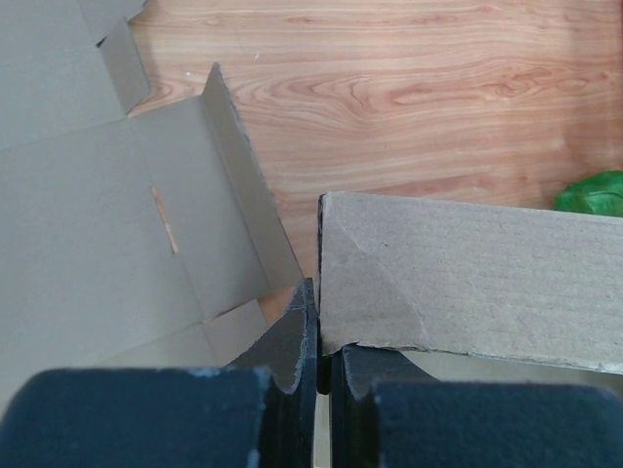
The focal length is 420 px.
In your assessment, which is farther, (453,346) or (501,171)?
(501,171)

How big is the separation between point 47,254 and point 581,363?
14.16 inches

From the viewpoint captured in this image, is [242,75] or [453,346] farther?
[242,75]

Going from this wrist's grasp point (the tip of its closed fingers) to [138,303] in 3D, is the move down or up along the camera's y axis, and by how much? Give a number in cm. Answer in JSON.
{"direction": "down", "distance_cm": 3.7}

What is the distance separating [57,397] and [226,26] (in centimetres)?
40.9

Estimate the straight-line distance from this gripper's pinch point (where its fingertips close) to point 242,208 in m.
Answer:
0.233

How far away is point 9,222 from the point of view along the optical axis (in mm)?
327

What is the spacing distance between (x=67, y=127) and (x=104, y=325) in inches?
6.30

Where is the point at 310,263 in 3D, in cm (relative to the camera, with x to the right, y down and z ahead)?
(-0.1, 2.7, 38.0)

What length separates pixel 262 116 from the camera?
38.5 cm

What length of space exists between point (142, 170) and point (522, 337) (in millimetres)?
334

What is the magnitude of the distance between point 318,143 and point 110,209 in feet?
0.616

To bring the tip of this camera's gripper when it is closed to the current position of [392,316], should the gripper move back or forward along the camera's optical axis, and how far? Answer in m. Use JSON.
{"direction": "back", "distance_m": 0.059}

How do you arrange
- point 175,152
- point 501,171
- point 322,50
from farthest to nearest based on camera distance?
1. point 501,171
2. point 322,50
3. point 175,152

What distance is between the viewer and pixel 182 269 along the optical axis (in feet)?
1.161

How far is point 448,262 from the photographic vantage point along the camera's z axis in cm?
9.7

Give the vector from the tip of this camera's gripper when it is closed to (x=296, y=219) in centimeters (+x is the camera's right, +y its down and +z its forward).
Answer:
(-1.8, -3.2, 23.4)

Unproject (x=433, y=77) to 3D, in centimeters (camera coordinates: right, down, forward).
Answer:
(12.7, -16.2, 43.2)

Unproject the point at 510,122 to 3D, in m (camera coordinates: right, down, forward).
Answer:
(0.218, -0.122, 0.450)

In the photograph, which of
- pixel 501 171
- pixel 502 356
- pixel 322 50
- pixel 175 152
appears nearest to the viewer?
pixel 502 356

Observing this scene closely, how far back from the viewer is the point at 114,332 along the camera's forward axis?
0.337 m

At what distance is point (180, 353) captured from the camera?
346mm

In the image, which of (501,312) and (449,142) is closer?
(501,312)

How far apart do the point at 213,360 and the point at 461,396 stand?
34.4 cm

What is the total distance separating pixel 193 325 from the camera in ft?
1.151

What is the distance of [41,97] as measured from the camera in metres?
0.338

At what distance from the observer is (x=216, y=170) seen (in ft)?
1.209
